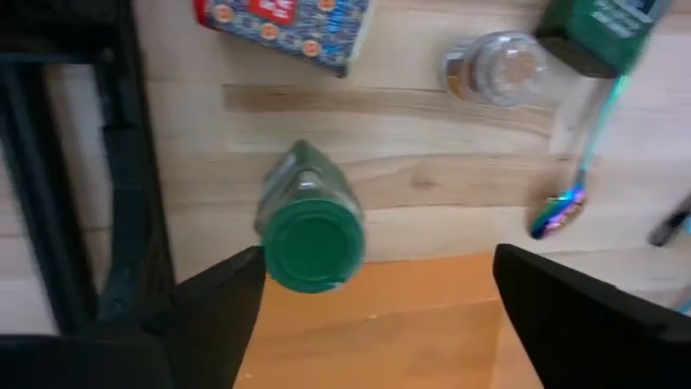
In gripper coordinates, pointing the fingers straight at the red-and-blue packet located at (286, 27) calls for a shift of 4.0 cm left and 7.5 cm up.
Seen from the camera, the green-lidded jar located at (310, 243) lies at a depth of 14.0 cm.
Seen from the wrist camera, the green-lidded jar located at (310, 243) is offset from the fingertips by 2.5 cm left.
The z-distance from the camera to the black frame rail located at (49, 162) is 19.8 cm.
